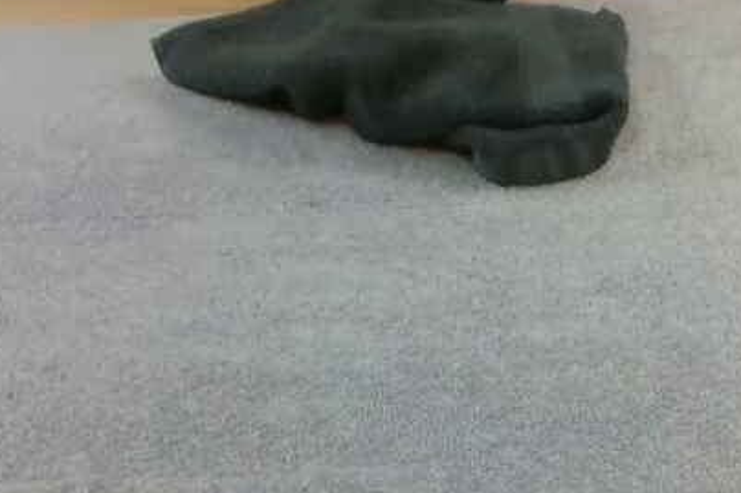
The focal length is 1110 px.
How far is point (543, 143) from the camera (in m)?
0.542
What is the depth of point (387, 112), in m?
0.557
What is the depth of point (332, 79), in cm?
56.0
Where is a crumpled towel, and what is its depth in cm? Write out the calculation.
Pixel: (419, 54)
Edges: (162, 69), (626, 69)
Apparent size = 626 - 162 = 464 px
Physical size: about 25.3 cm
Depth = focal length * physical size / apparent size = 1110 * 25.3 / 464 = 60.5 cm
